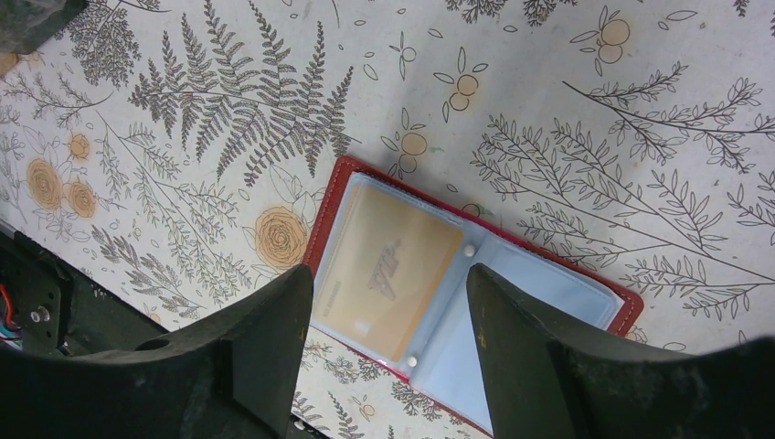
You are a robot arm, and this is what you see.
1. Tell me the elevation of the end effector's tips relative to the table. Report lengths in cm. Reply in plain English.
The fingertips are 5.8 cm off the table.
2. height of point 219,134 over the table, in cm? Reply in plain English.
Relative to the table, the height of point 219,134 is 0.0 cm.
